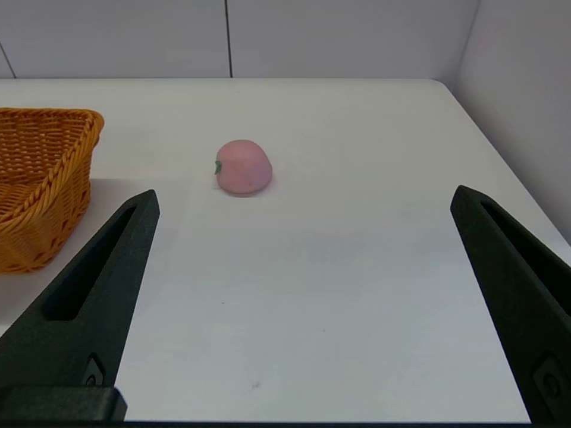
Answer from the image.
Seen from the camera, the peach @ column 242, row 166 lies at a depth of 42.5 cm.
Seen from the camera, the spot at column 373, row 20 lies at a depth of 62.1 cm.
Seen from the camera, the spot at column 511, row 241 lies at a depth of 10.4 cm.
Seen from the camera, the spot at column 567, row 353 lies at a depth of 7.9 cm.
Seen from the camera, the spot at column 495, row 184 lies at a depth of 47.9 cm.
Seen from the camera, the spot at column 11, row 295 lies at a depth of 30.4 cm.
